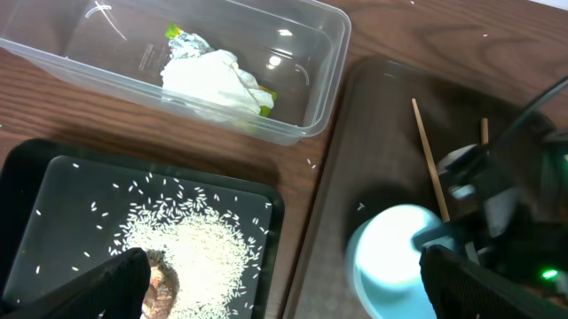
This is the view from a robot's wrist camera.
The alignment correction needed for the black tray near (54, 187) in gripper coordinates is 25.0 centimetres to the left and 9.0 centimetres down.
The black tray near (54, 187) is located 32.8 centimetres from the end effector's fingertips.
